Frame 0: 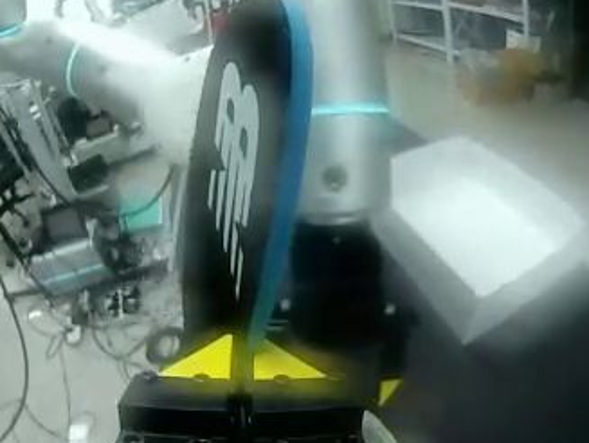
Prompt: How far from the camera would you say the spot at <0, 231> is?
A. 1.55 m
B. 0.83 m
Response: A

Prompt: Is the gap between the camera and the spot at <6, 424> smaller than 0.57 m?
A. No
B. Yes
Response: A

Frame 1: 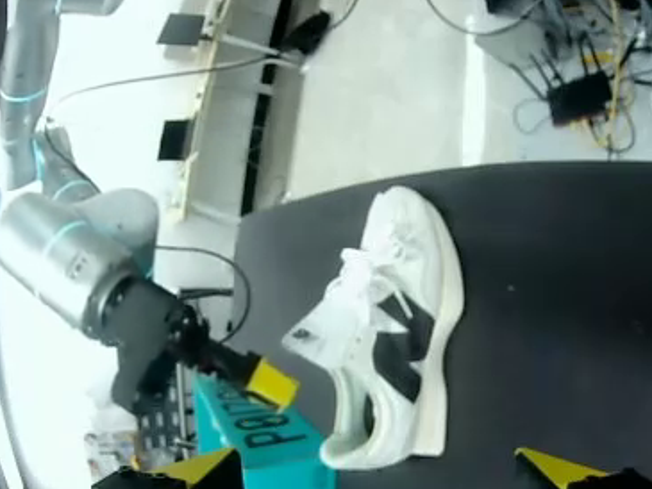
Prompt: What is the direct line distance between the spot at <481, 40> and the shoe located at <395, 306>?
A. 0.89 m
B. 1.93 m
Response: A

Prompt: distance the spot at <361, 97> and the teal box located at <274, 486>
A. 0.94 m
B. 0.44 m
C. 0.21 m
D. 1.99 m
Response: D

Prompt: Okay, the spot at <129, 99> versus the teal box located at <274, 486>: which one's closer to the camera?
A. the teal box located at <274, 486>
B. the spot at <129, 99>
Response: A

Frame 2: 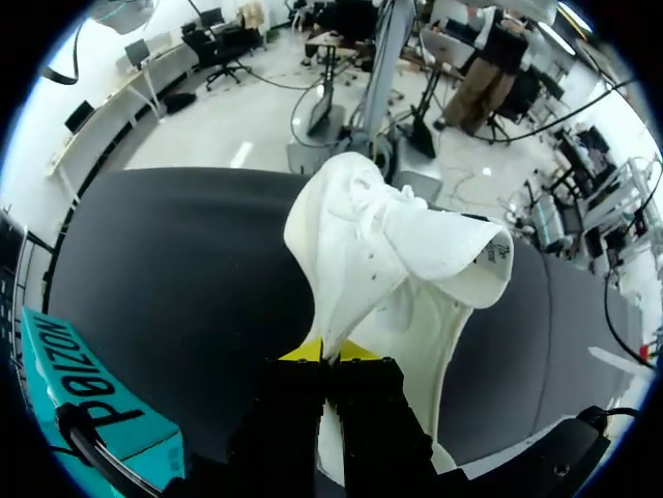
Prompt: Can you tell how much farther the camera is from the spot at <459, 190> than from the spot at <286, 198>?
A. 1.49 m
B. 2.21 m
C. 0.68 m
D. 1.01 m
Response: D

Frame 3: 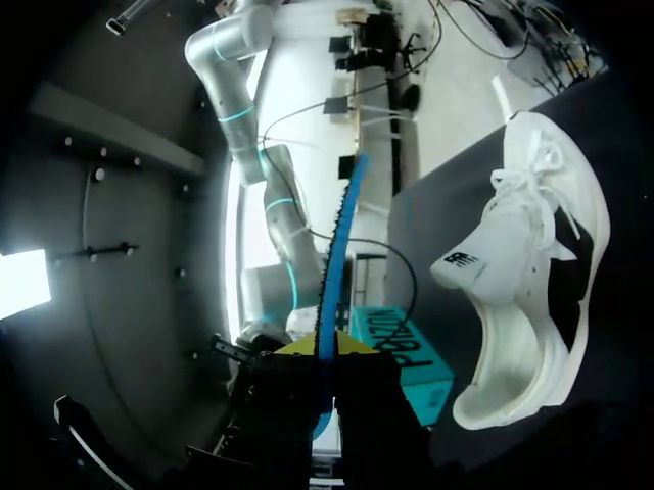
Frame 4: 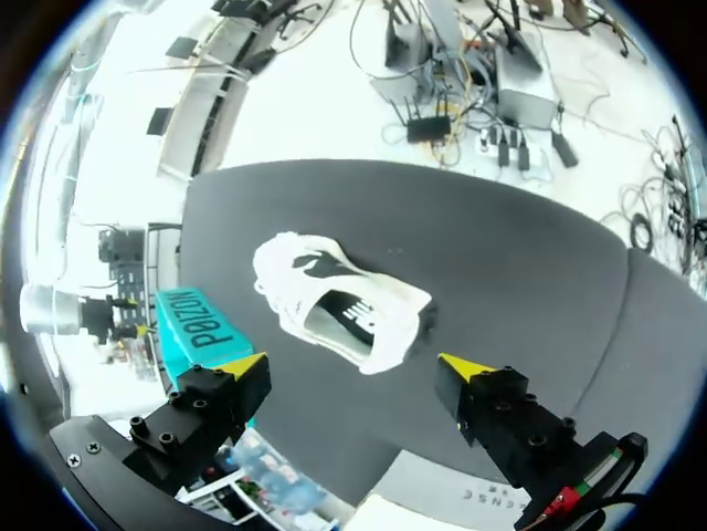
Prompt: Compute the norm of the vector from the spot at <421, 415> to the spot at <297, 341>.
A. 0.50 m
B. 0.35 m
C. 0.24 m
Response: C

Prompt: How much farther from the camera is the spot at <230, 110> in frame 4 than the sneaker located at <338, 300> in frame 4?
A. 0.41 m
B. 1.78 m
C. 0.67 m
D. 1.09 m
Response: B

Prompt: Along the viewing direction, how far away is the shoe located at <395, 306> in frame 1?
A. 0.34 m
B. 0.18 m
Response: A

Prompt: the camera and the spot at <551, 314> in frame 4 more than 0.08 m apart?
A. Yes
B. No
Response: A

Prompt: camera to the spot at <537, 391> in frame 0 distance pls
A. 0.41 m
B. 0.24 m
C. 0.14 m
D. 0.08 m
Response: A

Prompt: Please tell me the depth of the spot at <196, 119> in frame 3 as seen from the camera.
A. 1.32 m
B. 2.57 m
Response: B

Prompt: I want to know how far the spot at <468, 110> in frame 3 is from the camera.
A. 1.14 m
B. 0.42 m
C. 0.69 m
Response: A

